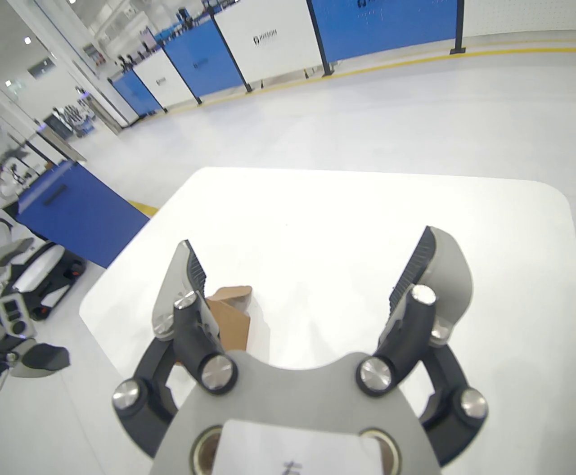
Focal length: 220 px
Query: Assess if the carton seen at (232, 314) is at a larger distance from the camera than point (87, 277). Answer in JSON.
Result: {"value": false}
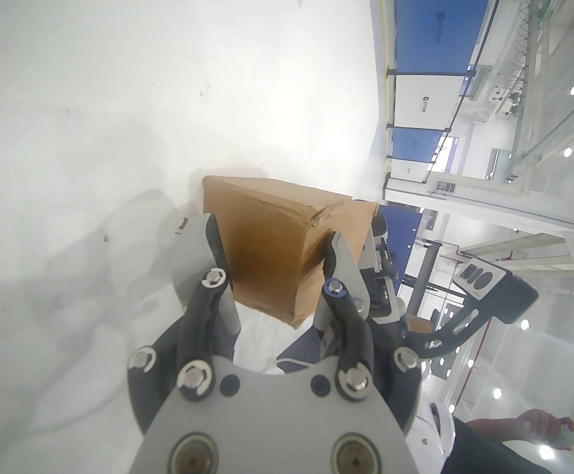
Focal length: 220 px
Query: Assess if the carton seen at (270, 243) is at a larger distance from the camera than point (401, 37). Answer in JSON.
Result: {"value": false}
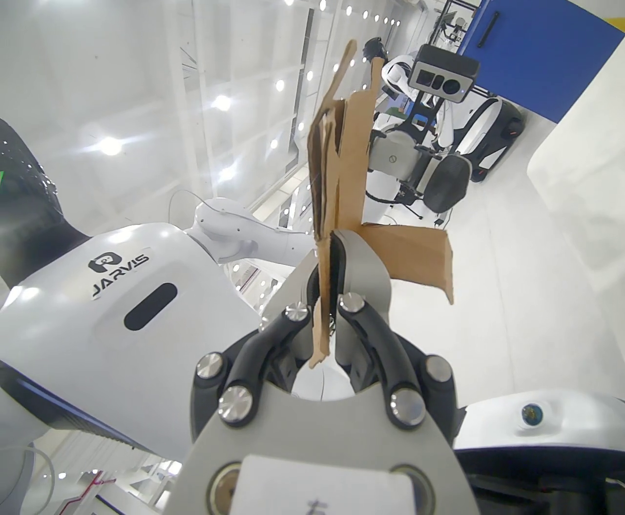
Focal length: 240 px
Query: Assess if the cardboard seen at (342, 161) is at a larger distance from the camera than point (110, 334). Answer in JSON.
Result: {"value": false}
